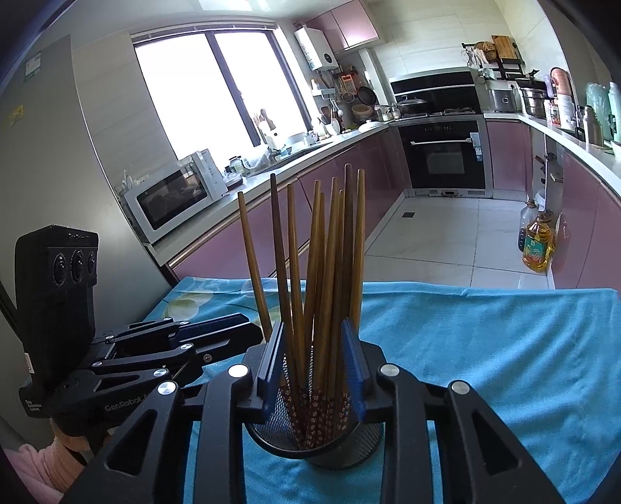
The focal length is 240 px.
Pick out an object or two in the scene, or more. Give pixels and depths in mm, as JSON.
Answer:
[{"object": "microwave", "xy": [175, 196], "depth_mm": 840}]

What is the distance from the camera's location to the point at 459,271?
123.1cm

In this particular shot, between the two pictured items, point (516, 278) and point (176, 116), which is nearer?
point (516, 278)

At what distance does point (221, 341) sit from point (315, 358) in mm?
62

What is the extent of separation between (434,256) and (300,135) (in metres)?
1.444

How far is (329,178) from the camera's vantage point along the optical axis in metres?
1.294

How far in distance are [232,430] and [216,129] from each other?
5.924 ft

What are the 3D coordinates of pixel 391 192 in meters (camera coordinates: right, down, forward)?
(0.727, -0.688, 2.000)

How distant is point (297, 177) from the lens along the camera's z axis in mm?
1103

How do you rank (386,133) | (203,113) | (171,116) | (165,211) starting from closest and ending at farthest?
1. (165,211)
2. (171,116)
3. (203,113)
4. (386,133)

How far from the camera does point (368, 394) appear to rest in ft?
0.216

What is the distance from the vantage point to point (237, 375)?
0.237 ft

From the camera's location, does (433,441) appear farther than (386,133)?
No

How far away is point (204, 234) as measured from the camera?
0.796 meters

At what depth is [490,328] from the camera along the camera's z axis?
0.204m

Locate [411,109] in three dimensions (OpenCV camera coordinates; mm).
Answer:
(953, -1510, 1754)

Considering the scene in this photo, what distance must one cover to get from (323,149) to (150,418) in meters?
1.424

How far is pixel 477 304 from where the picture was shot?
23.4cm
